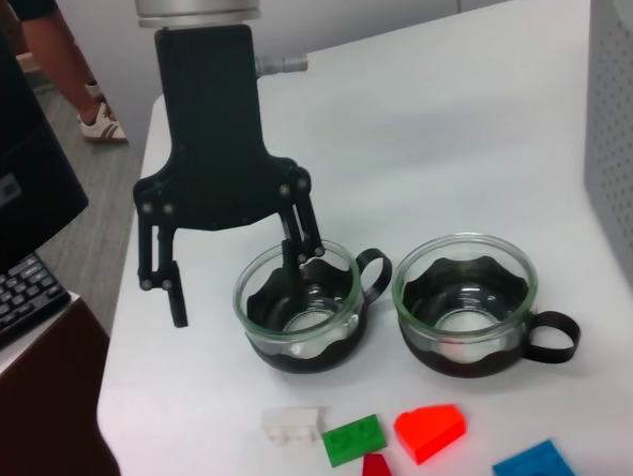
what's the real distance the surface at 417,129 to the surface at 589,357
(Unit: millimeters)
242 mm.

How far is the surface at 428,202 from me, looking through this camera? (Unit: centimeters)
45.8 cm.

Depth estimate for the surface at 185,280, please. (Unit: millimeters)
461 mm.

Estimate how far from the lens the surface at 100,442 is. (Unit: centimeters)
84.2 cm.

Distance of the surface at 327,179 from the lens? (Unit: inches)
19.9 in.

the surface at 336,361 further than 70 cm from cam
No.

